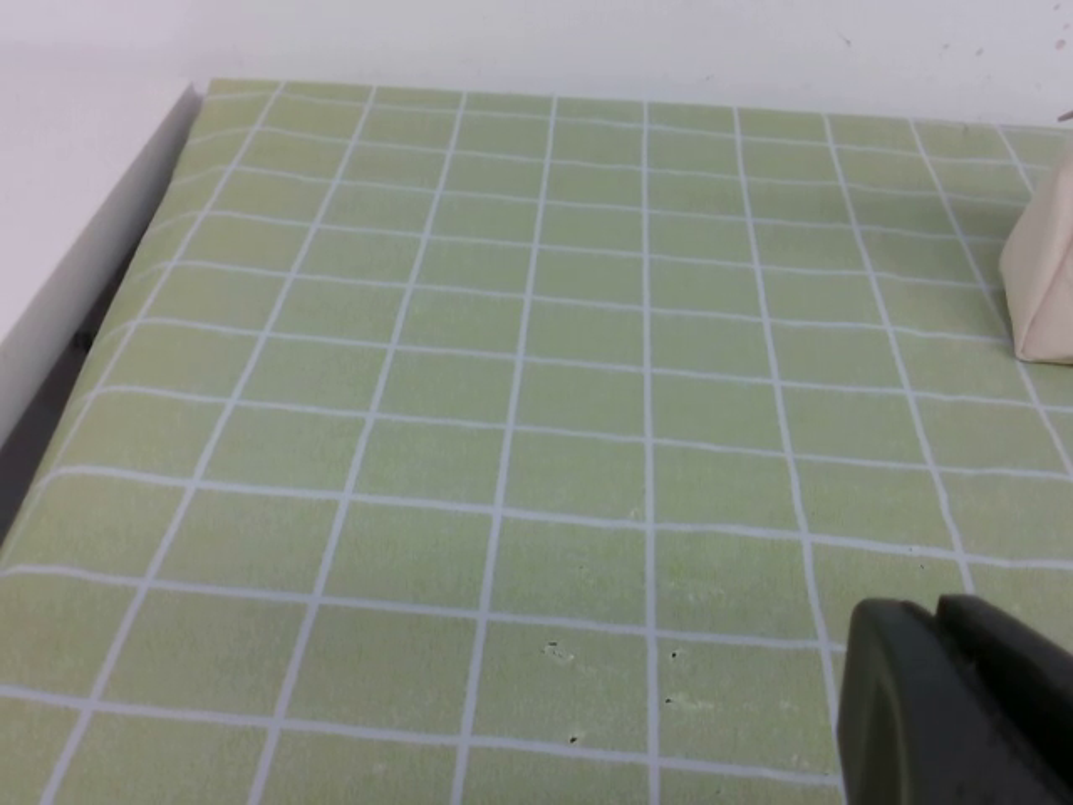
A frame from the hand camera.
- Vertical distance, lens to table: 247mm
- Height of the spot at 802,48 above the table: 30mm
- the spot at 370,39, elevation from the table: 20mm
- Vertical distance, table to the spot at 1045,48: 38mm
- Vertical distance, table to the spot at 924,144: 0mm
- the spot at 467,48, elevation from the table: 18mm
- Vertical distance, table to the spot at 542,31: 30mm
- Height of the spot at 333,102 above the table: 0mm
